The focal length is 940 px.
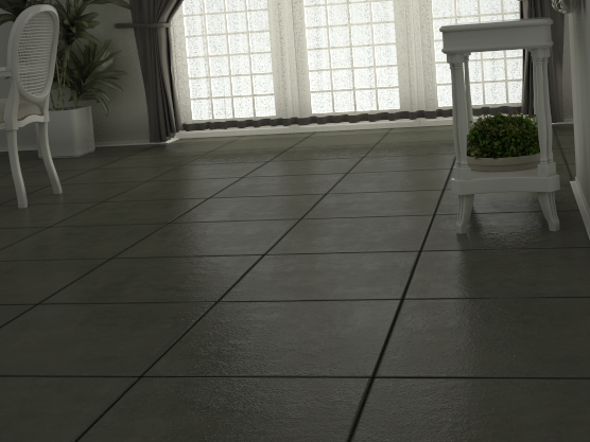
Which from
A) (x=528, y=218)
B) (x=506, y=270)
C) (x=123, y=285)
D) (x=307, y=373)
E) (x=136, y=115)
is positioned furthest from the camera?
(x=136, y=115)

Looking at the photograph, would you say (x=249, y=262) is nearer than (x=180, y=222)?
Yes

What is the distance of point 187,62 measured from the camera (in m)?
7.18

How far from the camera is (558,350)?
2348mm

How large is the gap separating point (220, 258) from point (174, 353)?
1.02m

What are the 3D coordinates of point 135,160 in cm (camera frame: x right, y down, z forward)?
(-111, -42, 654)

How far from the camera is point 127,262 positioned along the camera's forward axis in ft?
11.9

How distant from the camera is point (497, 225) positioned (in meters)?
3.73

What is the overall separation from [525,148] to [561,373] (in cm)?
164

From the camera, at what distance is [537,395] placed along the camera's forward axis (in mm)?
2093

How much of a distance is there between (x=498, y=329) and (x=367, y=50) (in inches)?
179

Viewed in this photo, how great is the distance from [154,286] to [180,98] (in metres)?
4.26

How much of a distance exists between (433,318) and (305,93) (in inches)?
178

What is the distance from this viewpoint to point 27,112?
16.6 feet

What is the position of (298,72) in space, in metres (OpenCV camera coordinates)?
(0.03, -1.11, 6.97)

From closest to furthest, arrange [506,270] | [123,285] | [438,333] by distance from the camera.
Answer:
1. [438,333]
2. [506,270]
3. [123,285]

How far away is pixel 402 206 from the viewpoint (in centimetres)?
424

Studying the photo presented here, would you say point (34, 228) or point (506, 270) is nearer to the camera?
point (506, 270)

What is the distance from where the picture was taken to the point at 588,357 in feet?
7.49

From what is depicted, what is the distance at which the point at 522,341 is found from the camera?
7.96ft

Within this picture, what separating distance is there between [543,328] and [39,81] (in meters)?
3.48

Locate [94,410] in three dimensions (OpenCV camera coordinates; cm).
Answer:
(-46, 43, 223)

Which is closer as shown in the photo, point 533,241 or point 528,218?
point 533,241
